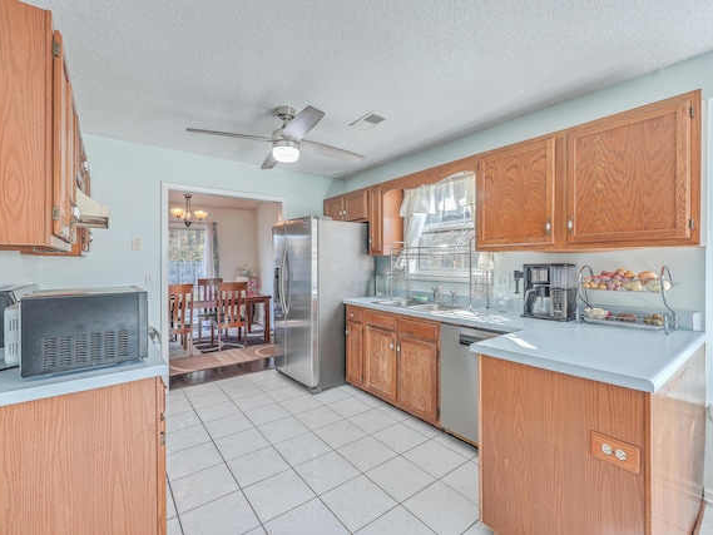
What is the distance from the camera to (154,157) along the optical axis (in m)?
3.27

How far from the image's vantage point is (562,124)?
238 cm

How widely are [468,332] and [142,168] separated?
3.25 meters

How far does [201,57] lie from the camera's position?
1.83 m

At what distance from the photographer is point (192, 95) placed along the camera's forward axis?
2.26 m

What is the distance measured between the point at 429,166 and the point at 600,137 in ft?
5.30

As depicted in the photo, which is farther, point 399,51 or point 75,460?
point 399,51

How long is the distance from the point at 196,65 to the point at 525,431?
248 centimetres

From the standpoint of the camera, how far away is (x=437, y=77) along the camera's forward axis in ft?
6.70

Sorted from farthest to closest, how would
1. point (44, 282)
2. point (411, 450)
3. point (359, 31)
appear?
point (44, 282), point (411, 450), point (359, 31)

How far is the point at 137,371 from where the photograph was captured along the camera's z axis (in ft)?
3.97

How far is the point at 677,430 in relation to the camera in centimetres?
135

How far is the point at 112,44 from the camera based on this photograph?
5.63 feet

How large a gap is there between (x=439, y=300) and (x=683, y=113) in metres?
2.00

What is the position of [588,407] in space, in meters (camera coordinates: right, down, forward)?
(0.83, 0.50, 1.23)

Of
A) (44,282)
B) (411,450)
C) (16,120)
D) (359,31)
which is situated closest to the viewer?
(16,120)

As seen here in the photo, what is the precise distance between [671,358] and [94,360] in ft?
7.08

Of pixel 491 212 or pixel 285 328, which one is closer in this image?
pixel 491 212

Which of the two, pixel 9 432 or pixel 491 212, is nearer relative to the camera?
pixel 9 432

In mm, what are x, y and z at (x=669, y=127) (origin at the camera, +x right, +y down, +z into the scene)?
(1544, -693, 1685)

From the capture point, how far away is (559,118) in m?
2.39

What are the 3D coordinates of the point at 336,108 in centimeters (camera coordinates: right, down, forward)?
(-15, -115, 245)

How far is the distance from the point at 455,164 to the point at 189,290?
11.6 feet
